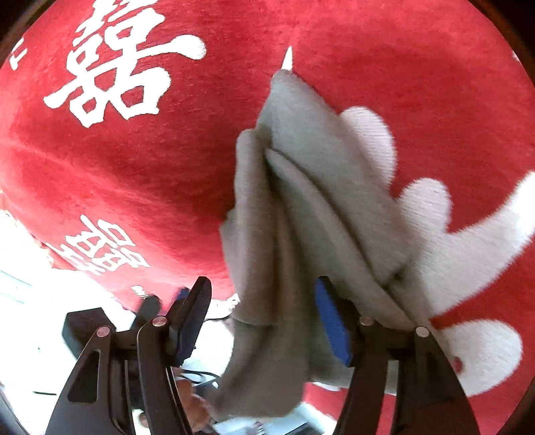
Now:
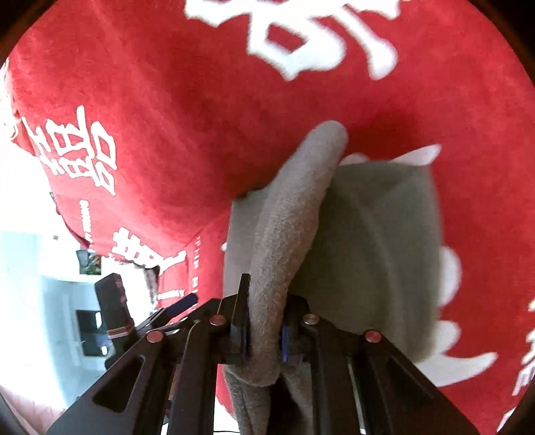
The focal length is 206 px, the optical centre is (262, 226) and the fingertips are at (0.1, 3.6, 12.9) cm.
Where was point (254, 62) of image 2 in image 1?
[134, 121]
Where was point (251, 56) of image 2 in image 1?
[129, 119]
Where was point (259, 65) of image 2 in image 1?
[138, 119]
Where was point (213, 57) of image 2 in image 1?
[114, 138]
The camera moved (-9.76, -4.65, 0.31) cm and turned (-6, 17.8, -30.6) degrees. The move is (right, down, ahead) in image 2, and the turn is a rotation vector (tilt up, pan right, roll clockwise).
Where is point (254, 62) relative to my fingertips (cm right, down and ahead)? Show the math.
Match in image 1: (134, 121)
Lens distortion: too large to triangulate
Estimated depth ~ 13.9 cm
Right of the camera ~ -0.7 cm
Down from the camera ~ -14.6 cm
From the fingertips = (right, down, depth) - fingertips = (-0.7, -14.6, 13.9) - (0.1, 3.6, 12.9) = (-0.8, -18.2, 1.0) cm
Between the fingers? no
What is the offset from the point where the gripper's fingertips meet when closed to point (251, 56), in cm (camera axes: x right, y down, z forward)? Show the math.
Match in image 1: (129, 119)
Lens distortion: too large to triangulate
Estimated depth ~ 13.3 cm
Right of the camera ~ -1.0 cm
Down from the camera ~ -14.9 cm
From the fingertips = (right, down, depth) - fingertips = (-1.0, -14.9, 13.3) - (0.1, 3.6, 12.9) = (-1.1, -18.5, 0.4) cm
Between the fingers? no
